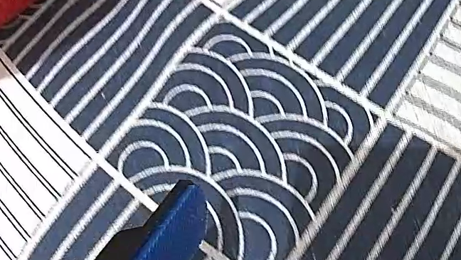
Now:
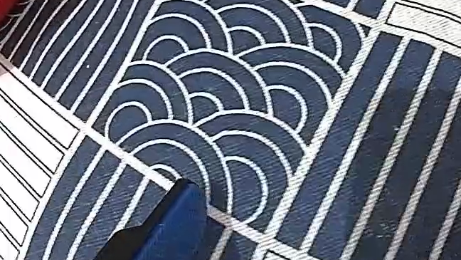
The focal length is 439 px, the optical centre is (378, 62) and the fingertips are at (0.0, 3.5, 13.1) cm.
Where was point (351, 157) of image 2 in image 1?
[353, 229]
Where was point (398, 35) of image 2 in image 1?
[402, 128]
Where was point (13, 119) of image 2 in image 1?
[16, 128]
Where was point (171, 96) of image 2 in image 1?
[189, 146]
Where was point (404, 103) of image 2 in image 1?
[401, 190]
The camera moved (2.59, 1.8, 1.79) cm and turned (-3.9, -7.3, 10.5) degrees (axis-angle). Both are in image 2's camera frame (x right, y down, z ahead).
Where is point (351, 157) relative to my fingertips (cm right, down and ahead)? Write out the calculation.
In image 1: (353, 229)
Lens distortion: small
Without the rotation = (353, 229) rotated by (3.9, 7.3, -10.5) degrees = (436, 193)
Parallax in x = 436 − 351 = 85 px
Pixels from centre = 436 − 378 = 58 px
Depth = (focal length × move right − pixels from centre × move ahead) ÷ parallax = (439 × 2.59 − 58 × 1.79) ÷ 85 = (1137.01 − 103.82) ÷ 85 = 1033.19 ÷ 85 = 12.2 cm
Right of the camera = (x − centre x) × depth ÷ focal length = (351 − 378) × 12.2 ÷ 439 = -0.8 cm
Down from the camera = (y − centre y) × depth ÷ focal length = (157 − 62) × 12.2 ÷ 439 = 2.6 cm
Offset = (right, down, depth) − fingertips = (-0.8, 2.6, 12.2) − (0.0, 3.5, 13.1) = (-0.8, -0.9, -0.9) cm
Between the fingers? yes
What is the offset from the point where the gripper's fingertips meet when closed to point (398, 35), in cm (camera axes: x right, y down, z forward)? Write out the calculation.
In image 1: (402, 128)
Lens distortion: small
Without the rotation = (402, 128) rotated by (3.9, 7.3, -10.5) degrees = (467, 88)
Parallax in x = 467 − 398 = 69 px
Pixels from centre = 467 − 378 = 89 px
Depth = (focal length × move right − pixels from centre × move ahead) ÷ parallax = (439 × 2.59 − 89 × 1.79) ÷ 69 = (1137.01 − 159.31) ÷ 69 = 977.7 ÷ 69 = 14.2 cm
Right of the camera = (x − centre x) × depth ÷ focal length = (398 − 378) × 14.2 ÷ 439 = 0.6 cm
Down from the camera = (y − centre y) × depth ÷ focal length = (35 − 62) × 14.2 ÷ 439 = -0.9 cm
Offset = (right, down, depth) − fingertips = (0.6, -0.9, 14.2) − (0.0, 3.5, 13.1) = (0.6, -4.4, 1.1) cm
Between the fingers? no
